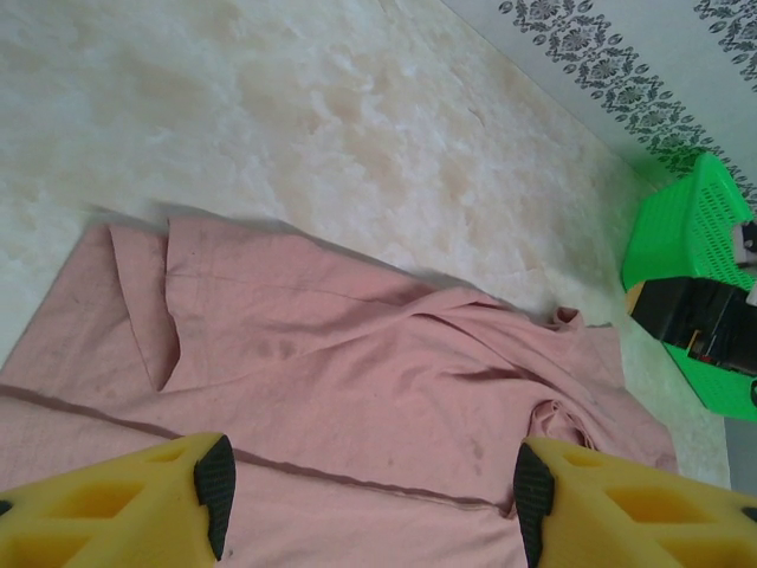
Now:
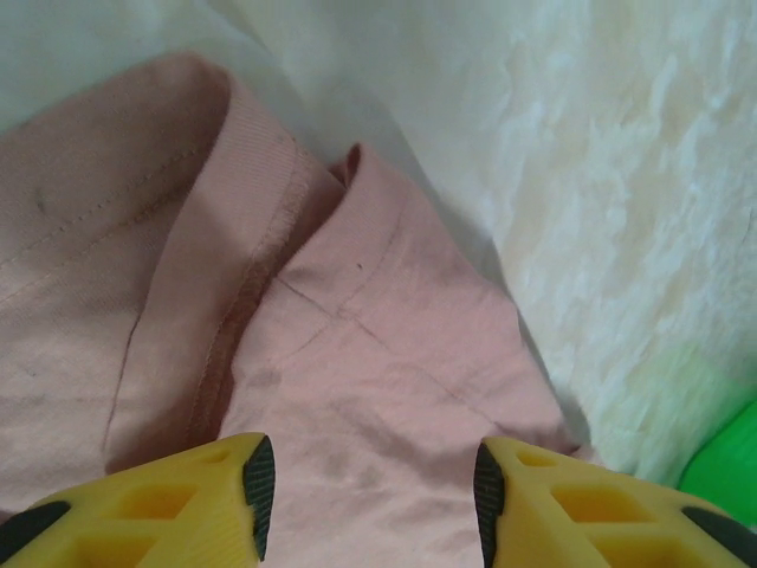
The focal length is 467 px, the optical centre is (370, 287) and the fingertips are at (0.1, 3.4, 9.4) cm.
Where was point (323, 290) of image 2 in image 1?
[185, 268]
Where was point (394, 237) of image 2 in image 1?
[202, 238]
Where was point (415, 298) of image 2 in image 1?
[232, 255]
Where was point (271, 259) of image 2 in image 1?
[161, 272]
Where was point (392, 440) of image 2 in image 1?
[287, 326]
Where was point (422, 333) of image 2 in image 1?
[250, 267]
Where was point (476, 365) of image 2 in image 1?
[299, 270]
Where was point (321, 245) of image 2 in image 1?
[172, 254]
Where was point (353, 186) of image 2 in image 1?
[170, 228]
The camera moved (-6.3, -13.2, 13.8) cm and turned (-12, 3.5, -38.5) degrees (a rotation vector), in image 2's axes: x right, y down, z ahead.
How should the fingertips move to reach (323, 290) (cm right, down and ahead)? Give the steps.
Match in image 1: (185, 268)
Lens distortion: small
With the camera's turn undone = (185, 268) rotated by (12, -3.5, 38.5) degrees = (232, 41)
Parallax in y = 41 - 290 = -249 px
Pixels from centre = 41 - 287 = -246 px
Depth = (focal length * move down - pixels from centre * move ahead) / parallax = (467 * (-13.2) - (-246) * 13.8) / (-249) = (-6164.4 - (-3394.8)) / (-249) = -2769.6 / (-249) = 11.1 cm
Right of the camera = (x - centre x) * depth / focal length = (323 - 370) * 11.1 / 467 = -1.1 cm
Down from the camera = (y - centre y) * depth / focal length = (290 - 287) * 11.1 / 467 = 0.1 cm
Offset = (right, down, depth) - fingertips = (-1.1, 0.1, 11.1) - (0.1, 3.4, 9.4) = (-1.2, -3.3, 1.7) cm
Would the fingertips close on that exact spot? no
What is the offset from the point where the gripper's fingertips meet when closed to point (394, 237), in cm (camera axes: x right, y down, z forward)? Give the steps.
Match in image 1: (202, 238)
Lens distortion: small
With the camera's turn undone = (202, 238) rotated by (12, -3.5, 38.5) degrees = (266, 26)
Parallax in y = 26 - 237 = -211 px
Pixels from centre = 26 - 287 = -261 px
Depth = (focal length * move down - pixels from centre * move ahead) / parallax = (467 * (-13.2) - (-261) * 13.8) / (-211) = (-6164.4 - (-3601.8)) / (-211) = -2562.6 / (-211) = 12.1 cm
Right of the camera = (x - centre x) * depth / focal length = (394 - 370) * 12.1 / 467 = 0.6 cm
Down from the camera = (y - centre y) * depth / focal length = (237 - 287) * 12.1 / 467 = -1.3 cm
Offset = (right, down, depth) - fingertips = (0.6, -1.3, 12.1) - (0.1, 3.4, 9.4) = (0.5, -4.7, 2.7) cm
Would the fingertips close on that exact spot? no
